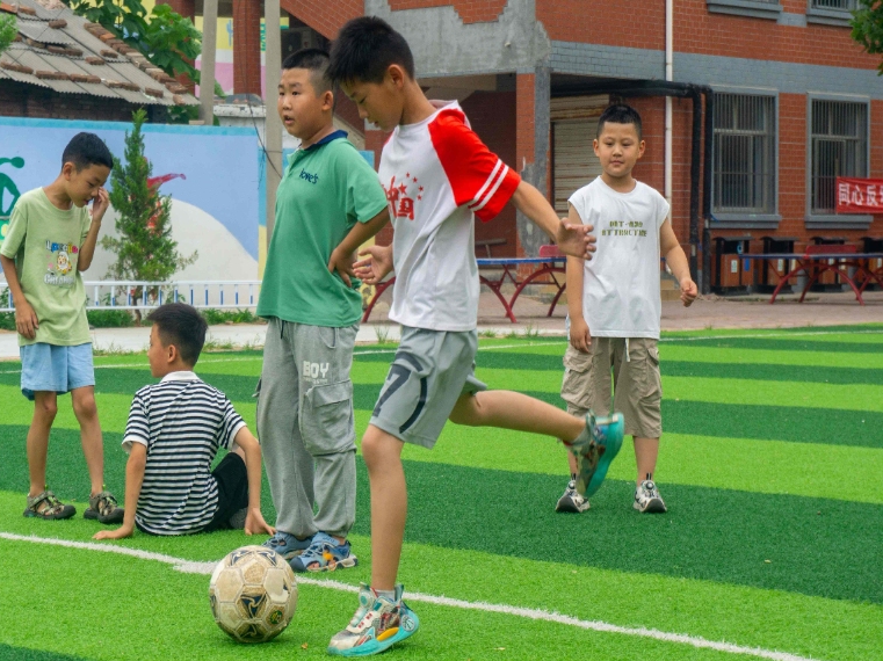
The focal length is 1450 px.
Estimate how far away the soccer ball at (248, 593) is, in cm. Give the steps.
Opposite edges: (252, 544), (252, 642)
Physical size ≈ 30.6 cm
Size in the image = 642 − 544 = 98 px
Depth = focal length × physical size / size in the image = 1450 × 30.6 / 98 = 452.8 cm
